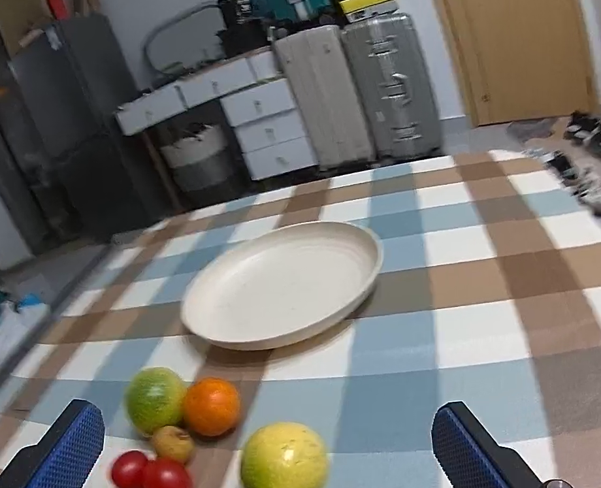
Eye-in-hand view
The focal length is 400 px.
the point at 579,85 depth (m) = 2.42
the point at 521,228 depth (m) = 0.39
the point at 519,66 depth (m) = 2.51
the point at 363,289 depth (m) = 0.34
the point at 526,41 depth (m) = 2.41
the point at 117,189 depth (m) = 2.66
